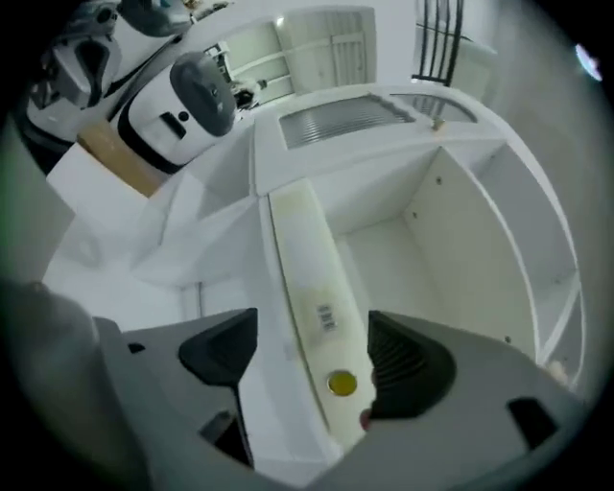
**Question:** How far is the white shelf at (432, 249) from me, looking through this camera? Tell me briefly.
**Answer:** Maybe 27.4 centimetres.

**Question:** Depth of pixel (333, 163) minus depth of the board at (307, 259)? Tell me briefly.
**Answer:** Roughly 3.7 centimetres farther from the camera.

**Question:** Tell me the distance from the camera to pixel (427, 303). Tell me briefly.
**Answer:** Estimated at 27.5 centimetres.

**Question:** How far is pixel (406, 219) from me, looking through this camera? Tell me briefly.
**Answer:** Depth: 34.7 centimetres.

**Question:** Depth check: which is nearer the camera, pixel (196, 277) or pixel (298, 121)? Tell me briefly.
**Answer:** Pixel (298, 121), I think.

**Question:** Of pixel (381, 180) and pixel (410, 304), which has the smaller depth? Answer in a sentence.
**Answer:** It's pixel (381, 180).

